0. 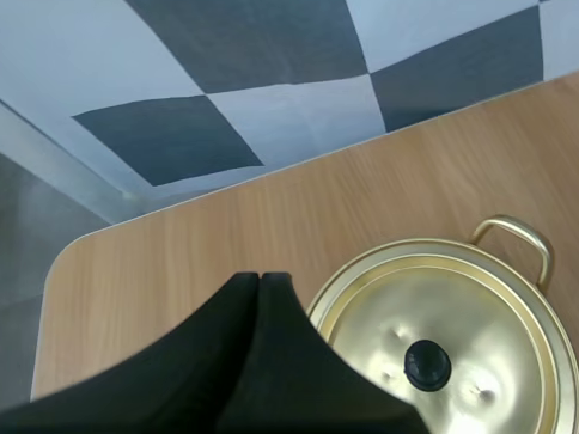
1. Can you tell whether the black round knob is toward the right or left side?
Right
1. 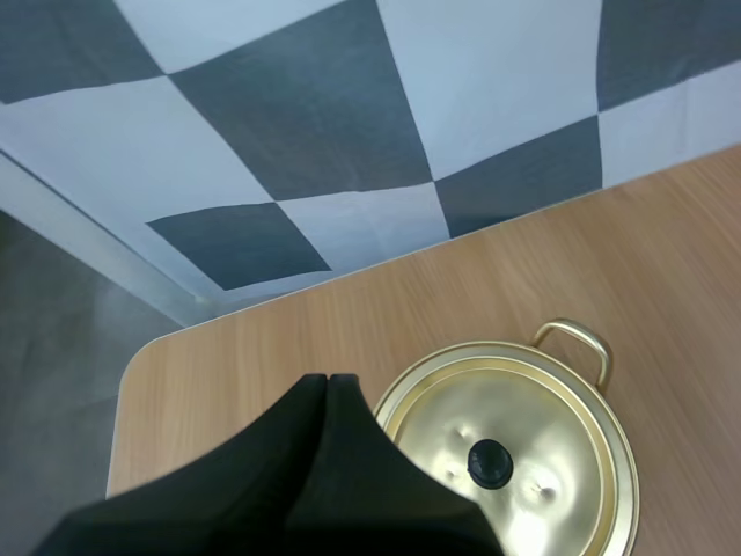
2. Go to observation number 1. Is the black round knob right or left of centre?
Right
